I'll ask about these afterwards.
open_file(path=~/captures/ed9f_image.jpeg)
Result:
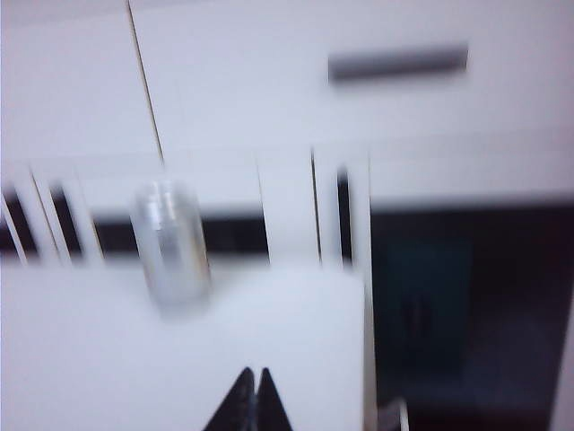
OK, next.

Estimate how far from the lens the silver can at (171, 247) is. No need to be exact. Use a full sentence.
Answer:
Measured from the camera, the silver can at (171, 247) is 0.39m away.
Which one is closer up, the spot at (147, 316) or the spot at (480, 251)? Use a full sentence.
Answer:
Between the spot at (147, 316) and the spot at (480, 251), the lens is nearest to the spot at (147, 316).
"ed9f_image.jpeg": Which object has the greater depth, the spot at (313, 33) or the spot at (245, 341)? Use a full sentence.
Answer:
Looking at the spot at (313, 33) and the spot at (245, 341), the one further back is the spot at (313, 33).
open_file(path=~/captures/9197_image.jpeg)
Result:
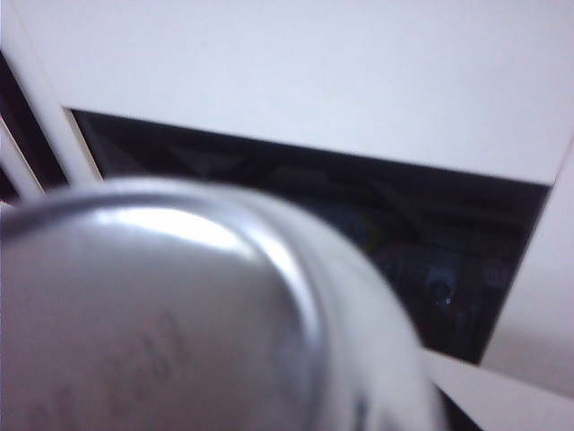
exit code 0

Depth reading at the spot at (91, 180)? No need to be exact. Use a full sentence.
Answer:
The camera sees the spot at (91, 180) at a depth of 0.28m.
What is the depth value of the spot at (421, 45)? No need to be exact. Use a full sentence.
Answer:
The distance from the camera to the spot at (421, 45) is 0.14m.
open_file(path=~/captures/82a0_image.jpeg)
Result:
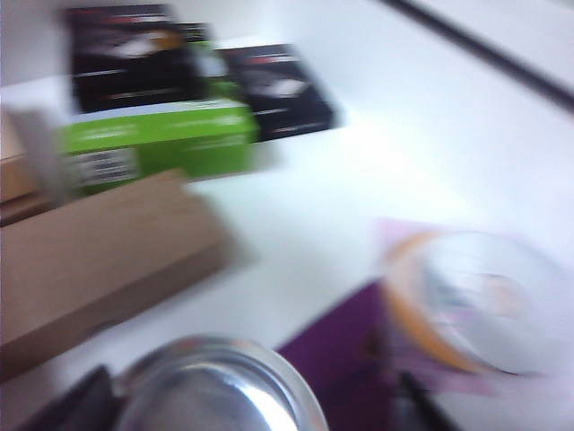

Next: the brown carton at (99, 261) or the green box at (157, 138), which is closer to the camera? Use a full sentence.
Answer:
Of the brown carton at (99, 261) and the green box at (157, 138), the shallower in depth is the brown carton.
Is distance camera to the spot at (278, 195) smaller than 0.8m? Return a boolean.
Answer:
True
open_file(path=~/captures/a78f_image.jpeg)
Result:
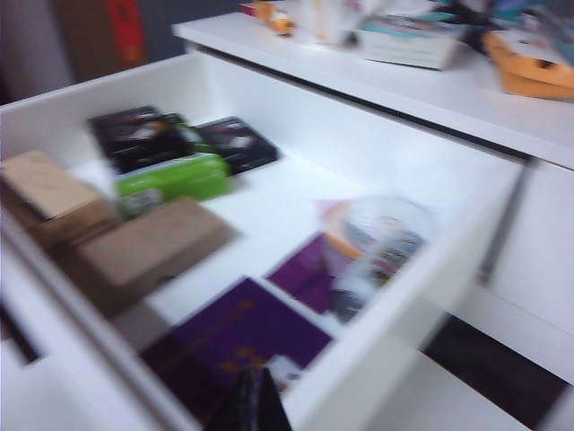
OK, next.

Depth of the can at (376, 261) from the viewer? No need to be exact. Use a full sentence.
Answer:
The estimated depth of the can at (376, 261) from the camera is 0.39m.
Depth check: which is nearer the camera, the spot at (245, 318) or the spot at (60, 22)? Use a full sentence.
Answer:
For the spot at (245, 318) versus the spot at (60, 22), closer to the camera is the spot at (245, 318).
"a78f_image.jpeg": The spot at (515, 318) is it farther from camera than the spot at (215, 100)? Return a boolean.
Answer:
False
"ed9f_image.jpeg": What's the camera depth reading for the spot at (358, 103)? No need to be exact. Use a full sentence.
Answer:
The spot at (358, 103) lies at roughly 0.48m from the camera.
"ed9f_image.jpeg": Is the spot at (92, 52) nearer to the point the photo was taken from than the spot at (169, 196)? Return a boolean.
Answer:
False
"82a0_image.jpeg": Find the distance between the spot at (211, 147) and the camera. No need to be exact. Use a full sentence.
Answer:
The camera's distance to the spot at (211, 147) comes out to 0.34m.
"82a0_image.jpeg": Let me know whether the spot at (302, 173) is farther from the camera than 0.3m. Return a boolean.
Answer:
True
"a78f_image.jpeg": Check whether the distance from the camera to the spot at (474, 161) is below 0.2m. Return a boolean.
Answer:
False
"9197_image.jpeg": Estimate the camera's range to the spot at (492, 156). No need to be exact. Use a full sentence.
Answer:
The z-distance from the camera to the spot at (492, 156) is 0.16m.
